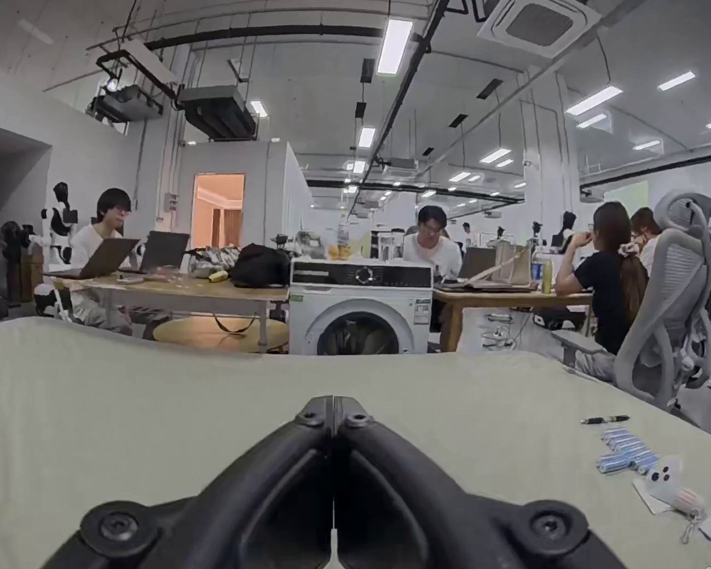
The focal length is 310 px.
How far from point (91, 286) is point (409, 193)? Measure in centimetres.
Approximately 781 centimetres
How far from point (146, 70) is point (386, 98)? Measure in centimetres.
Approximately 590 centimetres
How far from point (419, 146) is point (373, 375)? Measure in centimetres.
Approximately 873 centimetres
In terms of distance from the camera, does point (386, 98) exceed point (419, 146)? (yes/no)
No
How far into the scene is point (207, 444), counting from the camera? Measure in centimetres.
Approximately 42 centimetres
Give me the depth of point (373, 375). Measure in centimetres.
Approximately 82 centimetres
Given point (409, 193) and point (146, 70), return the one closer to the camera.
Point (146, 70)
